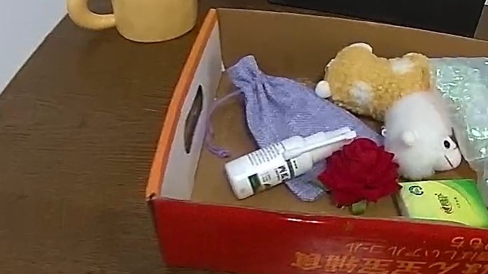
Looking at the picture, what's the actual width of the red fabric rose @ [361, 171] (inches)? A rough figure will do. It measures about 2 in.
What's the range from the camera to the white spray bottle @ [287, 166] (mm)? 374 mm.
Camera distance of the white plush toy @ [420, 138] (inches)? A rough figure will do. I'd say 16 in.
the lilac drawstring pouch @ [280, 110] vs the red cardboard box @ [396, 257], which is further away My answer is the lilac drawstring pouch.
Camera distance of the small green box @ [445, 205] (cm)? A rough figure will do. The camera is 38 cm from the small green box @ [445, 205].
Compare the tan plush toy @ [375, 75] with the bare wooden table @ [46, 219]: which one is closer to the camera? Pretty sure it's the bare wooden table.
